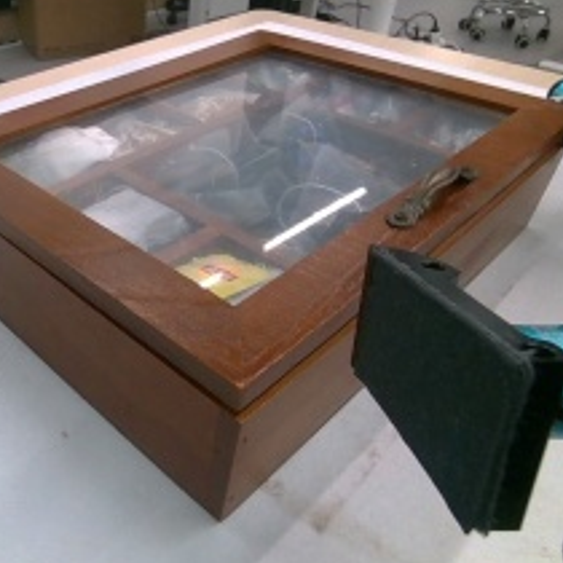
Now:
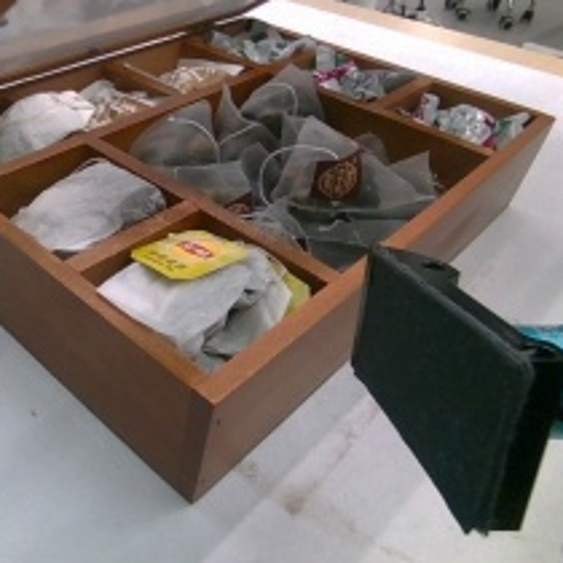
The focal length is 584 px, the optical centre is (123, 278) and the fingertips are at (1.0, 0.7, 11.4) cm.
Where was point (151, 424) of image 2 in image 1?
[178, 442]
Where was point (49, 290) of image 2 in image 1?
[77, 313]
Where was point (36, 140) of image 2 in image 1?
[62, 170]
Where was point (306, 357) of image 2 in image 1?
[328, 377]
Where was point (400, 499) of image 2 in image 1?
[426, 517]
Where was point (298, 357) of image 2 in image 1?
[320, 376]
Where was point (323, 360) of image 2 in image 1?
[344, 380]
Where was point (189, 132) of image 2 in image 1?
[209, 160]
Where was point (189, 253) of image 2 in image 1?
[212, 276]
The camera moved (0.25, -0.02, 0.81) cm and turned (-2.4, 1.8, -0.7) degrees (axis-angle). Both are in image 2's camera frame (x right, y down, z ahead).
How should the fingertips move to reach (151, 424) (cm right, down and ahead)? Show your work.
Same point in image 1: (178, 442)
Lens distortion: small
With the camera's turn undone = (178, 442) rotated by (2.4, -1.8, 0.7) degrees = (157, 416)
Disparity in y = 416 − 424 = -8 px, too small to triangulate
Depth by eye ≈ 17.4 cm
Right of the camera = (x − centre x) × depth ÷ focal length = (151 − 123) × 17.4 ÷ 584 = 0.8 cm
Down from the camera = (y − centre y) × depth ÷ focal length = (424 − 278) × 17.4 ÷ 584 = 4.3 cm
Offset = (right, down, depth) − fingertips = (0.8, 4.3, 17.4) − (1.0, 0.7, 11.4) = (-0.2, 3.6, 6.0) cm
Between the fingers? no
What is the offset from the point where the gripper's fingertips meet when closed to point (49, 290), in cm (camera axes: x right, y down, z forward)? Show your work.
Same point in image 1: (77, 313)
Lens distortion: small
With the camera's turn undone = (77, 313) rotated by (2.4, -1.8, 0.7) degrees = (58, 288)
Disparity in x = 58 − 49 = 9 px, too small to triangulate
Depth by eye ≈ 18.6 cm
Right of the camera = (x − centre x) × depth ÷ focal length = (49 − 123) × 18.6 ÷ 584 = -2.4 cm
Down from the camera = (y − centre y) × depth ÷ focal length = (290 − 278) × 18.6 ÷ 584 = 0.4 cm
Offset = (right, down, depth) − fingertips = (-2.4, 0.4, 18.6) − (1.0, 0.7, 11.4) = (-3.4, -0.3, 7.2) cm
Between the fingers? no
